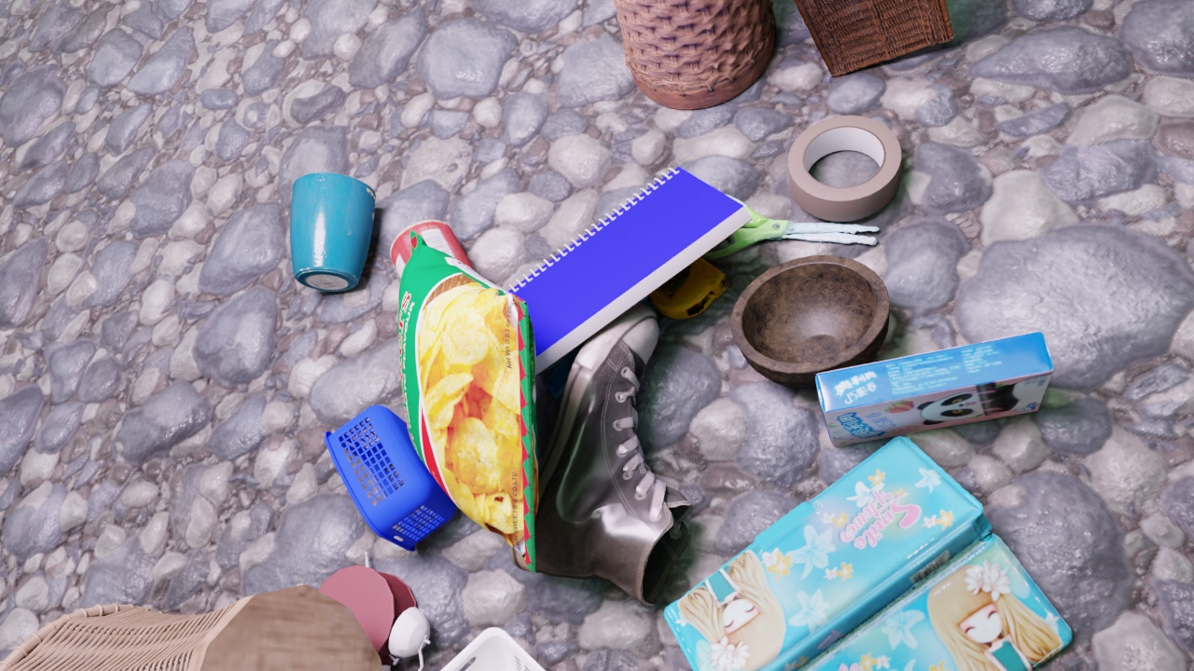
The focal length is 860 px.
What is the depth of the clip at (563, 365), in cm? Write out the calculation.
Edge pixels: (537, 394), (652, 308)
True size ≈ 12.3 cm
Apparent size = √((652 - 537)² + (394 - 308)²) = 144 px
Depth = focal length · true size / apparent size = 860 · 12.3 / 144 = 73.5 cm
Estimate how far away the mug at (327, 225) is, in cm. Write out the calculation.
Edge pixels: (331, 172), (331, 292)
True size ≈ 12.5 cm
Apparent size = 292 - 172 = 120 px
Depth = focal length · true size / apparent size = 860 · 12.5 / 120 = 89.6 cm
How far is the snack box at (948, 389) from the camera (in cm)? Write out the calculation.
Edge pixels: (822, 411), (1052, 368)
True size ≈ 17.1 cm
Apparent size = √((1052 - 822)² + (411 - 368)²) = 234 px
Depth = focal length · true size / apparent size = 860 · 17.1 / 234 = 62.8 cm
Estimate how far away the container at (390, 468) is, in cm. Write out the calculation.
Edge pixels: (352, 419), (424, 538)
True size ≈ 12.1 cm
Apparent size = √((424 - 352)² + (538 - 419)²) = 139 px
Depth = focal length · true size / apparent size = 860 · 12.1 / 139 = 74.9 cm
